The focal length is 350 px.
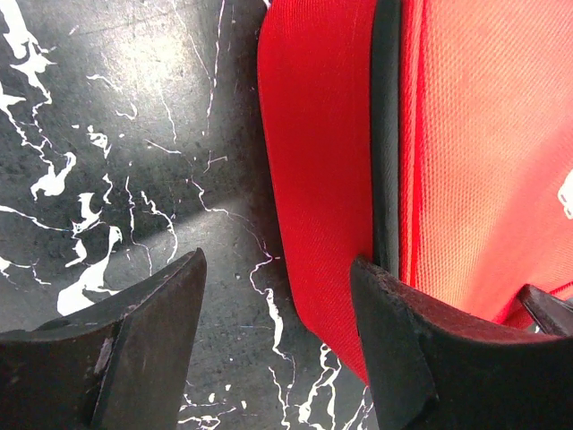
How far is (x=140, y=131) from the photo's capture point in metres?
0.156

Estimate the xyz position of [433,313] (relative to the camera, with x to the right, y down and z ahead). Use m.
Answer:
(0.038, 0.023, 0.086)

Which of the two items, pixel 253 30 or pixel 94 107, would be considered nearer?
pixel 94 107

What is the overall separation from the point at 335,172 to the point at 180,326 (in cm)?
8.2

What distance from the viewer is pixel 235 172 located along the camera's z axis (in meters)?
0.184

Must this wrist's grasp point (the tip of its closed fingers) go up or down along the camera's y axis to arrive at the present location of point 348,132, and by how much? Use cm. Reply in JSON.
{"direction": "up", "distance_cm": 5.1}

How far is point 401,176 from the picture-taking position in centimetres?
12.2

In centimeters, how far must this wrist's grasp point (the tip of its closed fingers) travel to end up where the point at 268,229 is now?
5.9

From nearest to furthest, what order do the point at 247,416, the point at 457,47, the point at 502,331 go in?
the point at 502,331, the point at 457,47, the point at 247,416

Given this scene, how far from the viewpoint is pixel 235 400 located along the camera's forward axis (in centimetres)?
23.8

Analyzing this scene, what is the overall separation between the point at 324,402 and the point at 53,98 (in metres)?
0.282

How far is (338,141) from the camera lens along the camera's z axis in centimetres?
13.6

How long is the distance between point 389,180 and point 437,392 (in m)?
0.074

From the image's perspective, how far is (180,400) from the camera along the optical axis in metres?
0.118

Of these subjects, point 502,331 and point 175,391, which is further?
point 175,391

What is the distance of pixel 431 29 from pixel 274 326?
0.619 feet

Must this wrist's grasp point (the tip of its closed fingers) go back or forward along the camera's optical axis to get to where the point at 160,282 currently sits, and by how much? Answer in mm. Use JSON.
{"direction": "back", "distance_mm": 41}

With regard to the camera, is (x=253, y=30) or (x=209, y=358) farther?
(x=209, y=358)

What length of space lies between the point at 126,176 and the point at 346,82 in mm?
104

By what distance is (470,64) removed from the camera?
0.384ft

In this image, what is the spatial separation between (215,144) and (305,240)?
0.065 m

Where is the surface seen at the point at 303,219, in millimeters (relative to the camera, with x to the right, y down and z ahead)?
(11, 1, 170)

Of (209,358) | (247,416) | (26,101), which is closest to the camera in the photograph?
(26,101)

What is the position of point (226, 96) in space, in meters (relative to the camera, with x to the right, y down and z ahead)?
(-0.026, -0.059, 0.169)

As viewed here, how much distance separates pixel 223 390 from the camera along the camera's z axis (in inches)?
9.04

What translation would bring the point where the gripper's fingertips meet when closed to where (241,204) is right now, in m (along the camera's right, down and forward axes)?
(-0.020, -0.026, 0.043)

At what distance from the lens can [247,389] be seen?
24.0 centimetres
